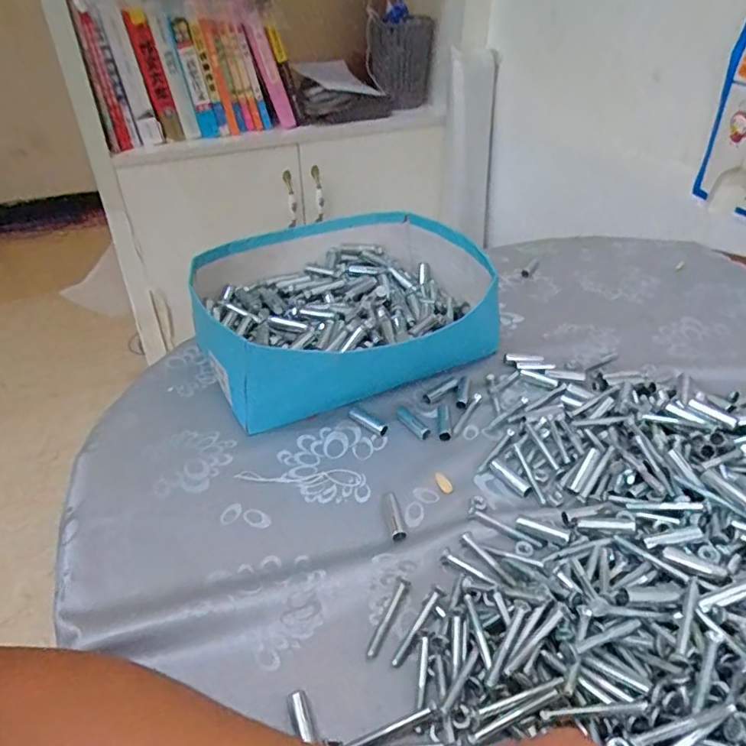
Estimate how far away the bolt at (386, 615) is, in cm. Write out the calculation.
Opposite edges: (406, 579), (367, 659)
Physical size ~ 5.7 cm
Size in pixels = sqrt((406 - 367)**2 + (659 - 579)**2) = 89 px
Focal length ~ 560 px
Distance from the camera = focal length * physical size / size in pixels = 560 * 5.7 / 89 = 35.9 cm
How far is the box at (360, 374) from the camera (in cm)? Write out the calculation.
Opposite edges: (202, 351), (488, 257)
Physical size ~ 31.8 cm
Size in pixels = sqrt((488 - 202)**2 + (351 - 257)**2) = 301 px
Distance from the camera = focal length * physical size / size in pixels = 560 * 31.8 / 301 = 59.2 cm
